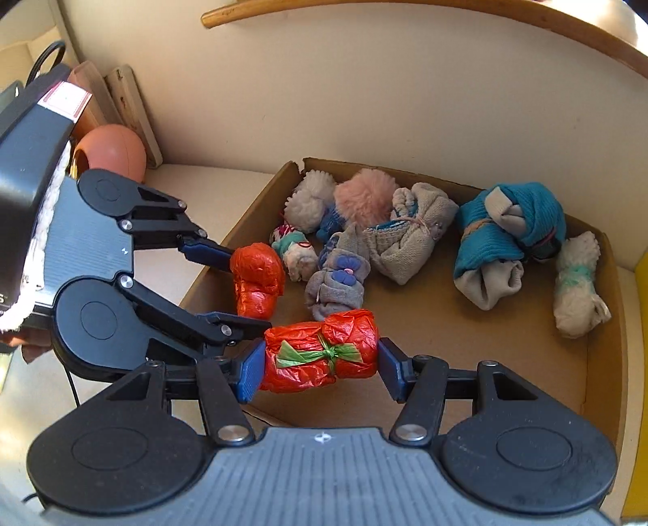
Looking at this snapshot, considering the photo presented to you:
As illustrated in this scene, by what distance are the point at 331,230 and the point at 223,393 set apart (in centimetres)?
17.8

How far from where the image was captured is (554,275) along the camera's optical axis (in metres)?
0.194

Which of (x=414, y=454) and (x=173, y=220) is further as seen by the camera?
(x=173, y=220)

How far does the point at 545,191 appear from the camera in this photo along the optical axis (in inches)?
6.28

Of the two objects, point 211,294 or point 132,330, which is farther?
point 211,294

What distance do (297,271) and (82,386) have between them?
22.7 centimetres

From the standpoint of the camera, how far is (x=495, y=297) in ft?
0.580

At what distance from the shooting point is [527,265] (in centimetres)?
20.5

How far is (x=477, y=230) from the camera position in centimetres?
18.5

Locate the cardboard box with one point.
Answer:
(600, 389)

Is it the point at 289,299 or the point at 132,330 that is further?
the point at 289,299

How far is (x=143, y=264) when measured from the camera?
285 mm

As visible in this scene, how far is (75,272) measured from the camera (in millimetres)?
91

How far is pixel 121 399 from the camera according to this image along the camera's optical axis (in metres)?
0.064

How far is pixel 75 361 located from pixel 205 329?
0.207 ft

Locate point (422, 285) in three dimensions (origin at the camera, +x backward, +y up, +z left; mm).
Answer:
(-213, -11, -75)

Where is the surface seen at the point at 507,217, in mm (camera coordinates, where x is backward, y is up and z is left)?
(-165, 35, -121)

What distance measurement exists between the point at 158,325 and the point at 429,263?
190 mm
